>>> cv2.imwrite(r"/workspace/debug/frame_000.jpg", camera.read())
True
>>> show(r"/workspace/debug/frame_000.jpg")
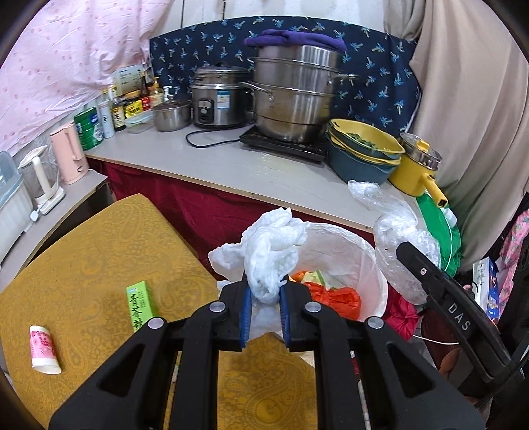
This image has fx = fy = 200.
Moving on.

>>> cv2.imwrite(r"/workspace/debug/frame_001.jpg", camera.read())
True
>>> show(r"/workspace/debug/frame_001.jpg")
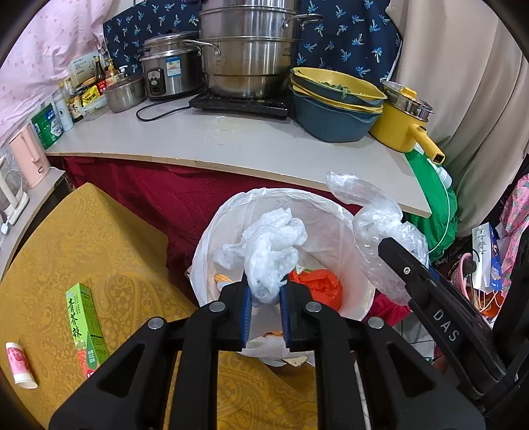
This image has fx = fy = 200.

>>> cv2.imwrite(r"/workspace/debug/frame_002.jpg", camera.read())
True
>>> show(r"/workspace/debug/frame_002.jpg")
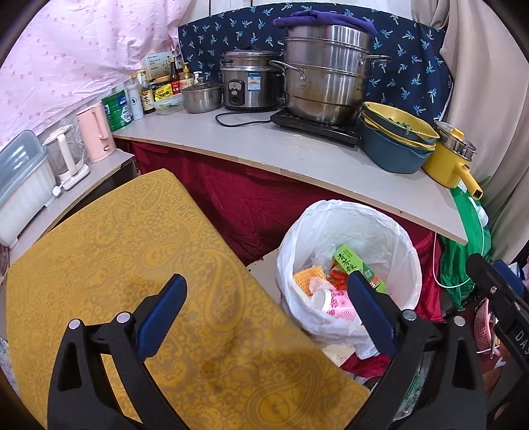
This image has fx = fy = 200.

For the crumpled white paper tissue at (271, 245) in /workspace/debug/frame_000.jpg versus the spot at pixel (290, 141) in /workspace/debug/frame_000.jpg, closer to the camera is the crumpled white paper tissue at (271, 245) in /workspace/debug/frame_000.jpg.
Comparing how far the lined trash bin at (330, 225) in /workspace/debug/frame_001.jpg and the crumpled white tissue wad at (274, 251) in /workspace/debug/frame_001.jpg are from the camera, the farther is the lined trash bin.
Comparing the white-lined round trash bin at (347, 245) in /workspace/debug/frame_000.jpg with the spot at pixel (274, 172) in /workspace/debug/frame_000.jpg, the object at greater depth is the spot at pixel (274, 172) in /workspace/debug/frame_000.jpg.
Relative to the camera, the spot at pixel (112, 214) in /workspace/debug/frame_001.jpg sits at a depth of 327 millimetres.
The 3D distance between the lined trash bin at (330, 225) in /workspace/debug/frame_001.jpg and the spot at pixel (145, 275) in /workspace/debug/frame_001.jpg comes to 309 millimetres.
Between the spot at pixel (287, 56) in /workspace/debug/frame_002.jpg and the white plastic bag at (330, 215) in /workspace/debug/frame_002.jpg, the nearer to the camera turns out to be the white plastic bag at (330, 215) in /workspace/debug/frame_002.jpg.
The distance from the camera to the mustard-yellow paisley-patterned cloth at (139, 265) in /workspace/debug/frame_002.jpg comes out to 293 millimetres.
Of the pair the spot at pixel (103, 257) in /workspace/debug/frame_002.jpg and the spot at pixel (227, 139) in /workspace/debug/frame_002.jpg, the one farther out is the spot at pixel (227, 139) in /workspace/debug/frame_002.jpg.
